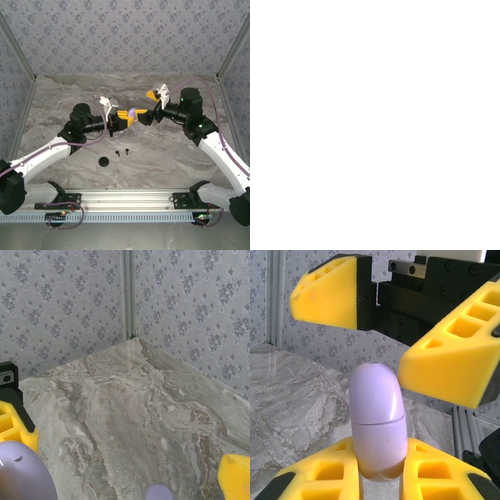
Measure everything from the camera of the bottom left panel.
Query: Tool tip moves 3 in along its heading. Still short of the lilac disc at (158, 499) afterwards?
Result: yep
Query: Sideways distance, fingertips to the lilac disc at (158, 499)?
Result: right: 9.0 cm
